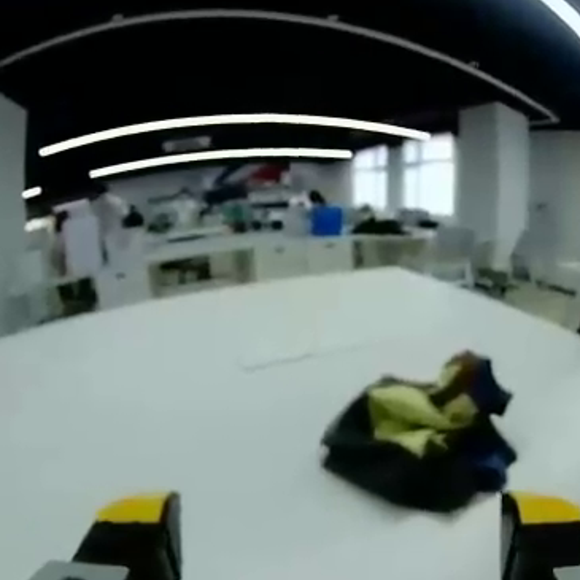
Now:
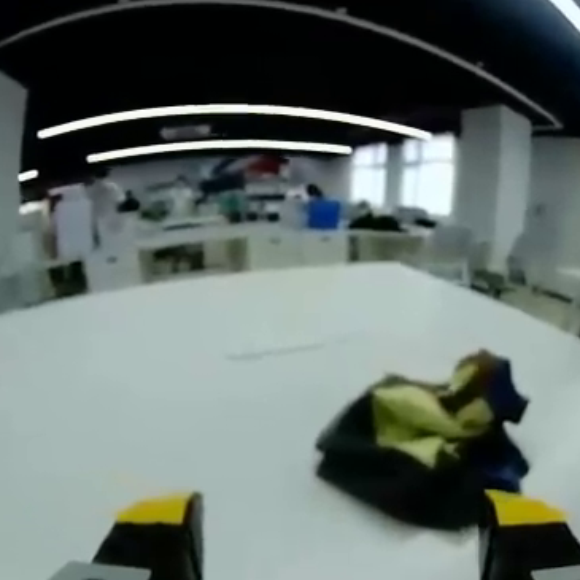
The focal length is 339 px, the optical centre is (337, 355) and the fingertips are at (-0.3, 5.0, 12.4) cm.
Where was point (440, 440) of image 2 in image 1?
[431, 432]
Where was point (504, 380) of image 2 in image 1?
[486, 377]
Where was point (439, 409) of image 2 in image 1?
[428, 405]
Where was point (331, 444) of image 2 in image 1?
[334, 439]
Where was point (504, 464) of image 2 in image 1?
[491, 453]
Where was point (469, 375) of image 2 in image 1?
[454, 374]
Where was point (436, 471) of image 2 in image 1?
[425, 459]
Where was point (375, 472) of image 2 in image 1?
[374, 463]
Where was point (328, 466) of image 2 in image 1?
[333, 459]
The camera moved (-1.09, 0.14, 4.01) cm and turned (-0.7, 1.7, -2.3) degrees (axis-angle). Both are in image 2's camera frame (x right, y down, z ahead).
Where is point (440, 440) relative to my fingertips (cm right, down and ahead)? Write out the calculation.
In image 1: (431, 432)
Lens distortion: too large to triangulate
Estimated depth ≈ 27.4 cm
Right of the camera ≈ 8.8 cm
Down from the camera ≈ 7.3 cm
From the fingertips = (right, down, depth) - fingertips = (8.8, 7.3, 27.4) - (-0.3, 5.0, 12.4) = (9.1, 2.3, 15.0) cm
Between the fingers? no
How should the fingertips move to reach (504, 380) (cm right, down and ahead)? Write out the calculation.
In image 1: (486, 377)
Lens distortion: too large to triangulate
Estimated depth ≈ 28.2 cm
Right of the camera ≈ 15.2 cm
Down from the camera ≈ 2.3 cm
From the fingertips = (right, down, depth) - fingertips = (15.2, 2.3, 28.2) - (-0.3, 5.0, 12.4) = (15.5, -2.7, 15.8) cm
Between the fingers? no
